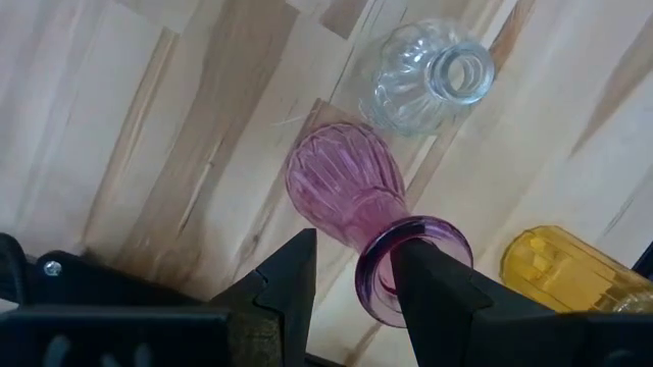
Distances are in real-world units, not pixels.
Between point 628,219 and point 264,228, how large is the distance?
301 millimetres

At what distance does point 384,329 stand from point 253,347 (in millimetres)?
254

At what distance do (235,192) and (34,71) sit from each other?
0.432ft

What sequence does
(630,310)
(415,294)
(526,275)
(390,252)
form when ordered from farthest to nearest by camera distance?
(526,275), (630,310), (390,252), (415,294)

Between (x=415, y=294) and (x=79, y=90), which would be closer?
(x=415, y=294)

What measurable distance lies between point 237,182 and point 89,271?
0.339 feet

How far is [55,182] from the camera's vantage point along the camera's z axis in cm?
20.5

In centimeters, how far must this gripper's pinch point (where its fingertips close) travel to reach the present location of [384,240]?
1.4

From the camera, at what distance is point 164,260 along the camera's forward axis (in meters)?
0.228

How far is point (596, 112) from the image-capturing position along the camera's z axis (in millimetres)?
245

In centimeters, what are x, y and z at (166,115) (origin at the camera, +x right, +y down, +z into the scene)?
(-10.0, -4.4, 20.4)

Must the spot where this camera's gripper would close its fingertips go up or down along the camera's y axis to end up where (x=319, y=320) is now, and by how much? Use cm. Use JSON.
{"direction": "down", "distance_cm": 8.6}

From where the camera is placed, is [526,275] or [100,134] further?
[526,275]

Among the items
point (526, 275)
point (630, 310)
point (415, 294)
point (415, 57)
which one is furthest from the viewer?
point (526, 275)

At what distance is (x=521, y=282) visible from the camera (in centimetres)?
24.3

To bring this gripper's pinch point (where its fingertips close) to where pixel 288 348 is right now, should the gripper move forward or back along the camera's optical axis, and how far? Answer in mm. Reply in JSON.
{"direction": "back", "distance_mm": 46}

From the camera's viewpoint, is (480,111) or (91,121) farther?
(480,111)

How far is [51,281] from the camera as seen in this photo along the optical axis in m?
0.196

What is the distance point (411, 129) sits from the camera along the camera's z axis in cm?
18.1

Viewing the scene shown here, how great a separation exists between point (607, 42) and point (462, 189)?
143 mm

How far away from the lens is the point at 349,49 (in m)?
0.209

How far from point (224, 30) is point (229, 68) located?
0.87 inches

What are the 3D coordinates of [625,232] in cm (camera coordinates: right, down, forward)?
(25.4, 4.0, 28.0)

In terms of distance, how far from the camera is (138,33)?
0.190 metres

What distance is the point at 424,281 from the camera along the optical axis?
0.078 meters

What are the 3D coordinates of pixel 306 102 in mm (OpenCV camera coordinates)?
(-14, -54, 214)

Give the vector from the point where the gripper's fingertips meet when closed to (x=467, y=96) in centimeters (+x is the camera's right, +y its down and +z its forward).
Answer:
(5.4, -6.1, 4.2)
